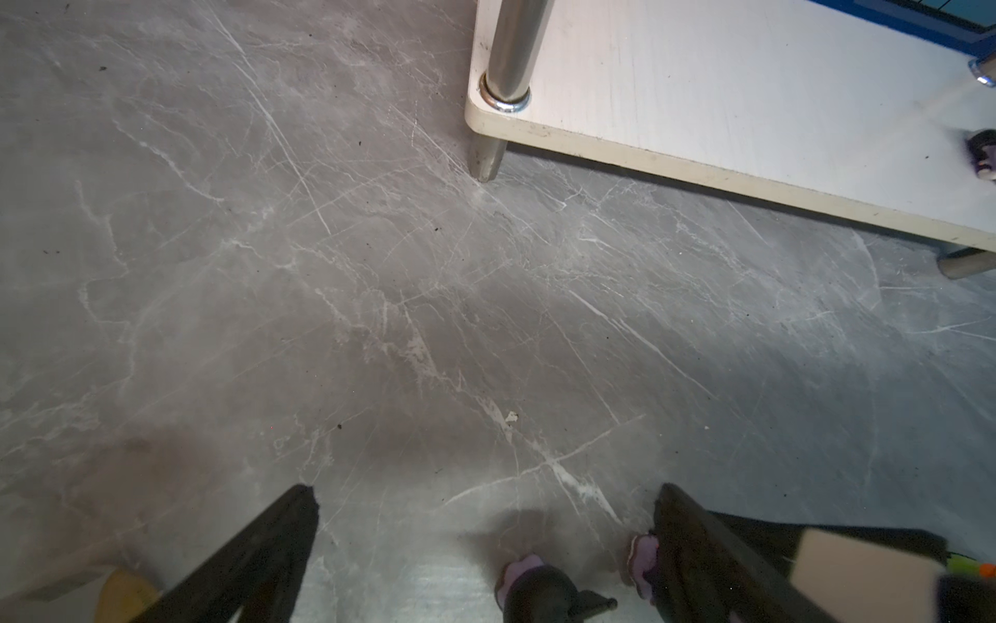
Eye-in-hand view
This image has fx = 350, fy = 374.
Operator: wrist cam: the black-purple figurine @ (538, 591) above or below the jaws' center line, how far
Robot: That's 3.4 inches down, gripper frame.
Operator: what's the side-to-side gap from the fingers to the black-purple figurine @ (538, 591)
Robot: 0.9 inches to the right or so.
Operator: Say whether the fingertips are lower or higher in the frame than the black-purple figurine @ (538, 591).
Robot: The fingertips are higher in the frame.
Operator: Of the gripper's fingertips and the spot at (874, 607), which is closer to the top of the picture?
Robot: The gripper's fingertips are closer to the top edge than the spot at (874, 607).
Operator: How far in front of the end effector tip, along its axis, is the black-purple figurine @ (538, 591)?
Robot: Around 0.8 inches to go.
